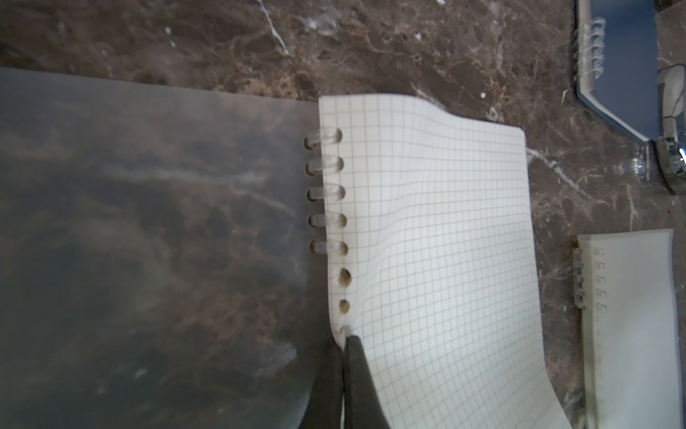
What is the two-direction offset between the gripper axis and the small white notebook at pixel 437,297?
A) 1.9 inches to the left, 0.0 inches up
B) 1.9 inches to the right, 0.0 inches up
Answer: B
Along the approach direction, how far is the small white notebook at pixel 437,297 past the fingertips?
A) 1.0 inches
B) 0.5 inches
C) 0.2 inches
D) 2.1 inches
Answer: A
